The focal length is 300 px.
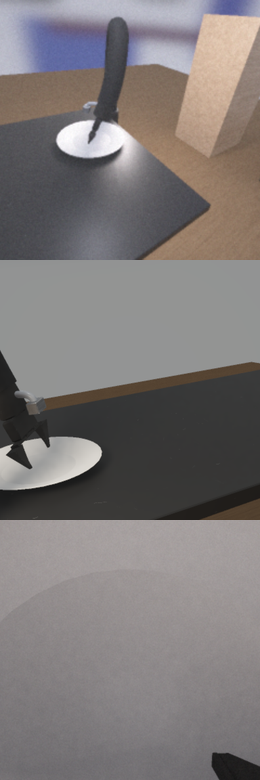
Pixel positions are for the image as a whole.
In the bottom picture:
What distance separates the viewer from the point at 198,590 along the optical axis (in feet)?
0.41

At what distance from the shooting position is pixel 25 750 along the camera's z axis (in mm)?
116

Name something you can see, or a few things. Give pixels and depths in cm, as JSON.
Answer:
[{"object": "plate", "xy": [117, 649], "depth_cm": 12.1}]

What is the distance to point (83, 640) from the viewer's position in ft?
0.40

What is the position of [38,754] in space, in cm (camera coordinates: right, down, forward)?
(-3.7, 4.2, 11.6)

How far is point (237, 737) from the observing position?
0.372ft

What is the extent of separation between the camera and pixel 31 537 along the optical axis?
12.5cm

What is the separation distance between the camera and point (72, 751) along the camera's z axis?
0.12 metres

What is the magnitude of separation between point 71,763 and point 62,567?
8.1 cm

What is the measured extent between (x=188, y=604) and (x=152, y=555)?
1.02 inches

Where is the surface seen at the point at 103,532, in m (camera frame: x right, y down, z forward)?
(-0.011, -0.050, 0.125)

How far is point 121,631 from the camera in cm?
12.2

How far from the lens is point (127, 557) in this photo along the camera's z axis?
12.6 cm
